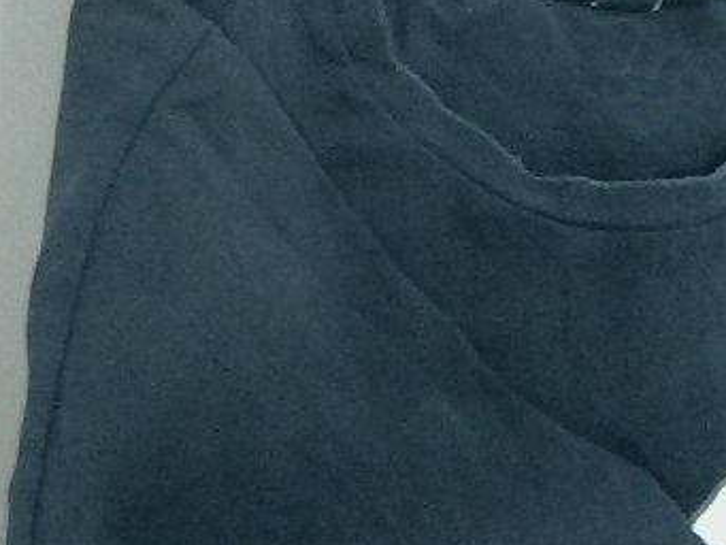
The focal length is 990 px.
How far is it from the fabric located at x=343, y=422 over to the spot at pixel x=348, y=331 (centimetres)? The distance of the fabric located at x=343, y=422 from the spot at pixel x=348, y=331 is about 2.6 cm.
What's the distance from my viewpoint to the fabric located at x=343, y=422 (centimetres)? The distance from the camera to the fabric located at x=343, y=422 is 28.0 cm.
How far away does the spot at pixel x=565, y=62 sit from the point where this was shot (centimetres)? In camera coordinates, the spot at pixel x=565, y=62 has a depth of 33.5 cm.
Straight-line distance, the spot at pixel x=531, y=475 to the spot at pixel x=7, y=164 (centimetres)? The actual distance between the spot at pixel x=531, y=475 and the spot at pixel x=7, y=164 is close to 17.5 cm.
What distance separates the spot at pixel x=120, y=26 from the camera (centimetres)? The spot at pixel x=120, y=26 lies at roughly 29.2 cm from the camera.
Is the spot at pixel x=273, y=411 in excess of 20 cm from the lens? Return a boolean. True
Estimate the distance from the camera to the spot at pixel x=184, y=477. Measure in centimetres. Measured from the camera, the spot at pixel x=184, y=477 is 26.5 cm away.
Camera distance of the spot at pixel x=531, y=475 (centimetres)? The estimated depth of the spot at pixel x=531, y=475 from the camera is 29.3 cm.
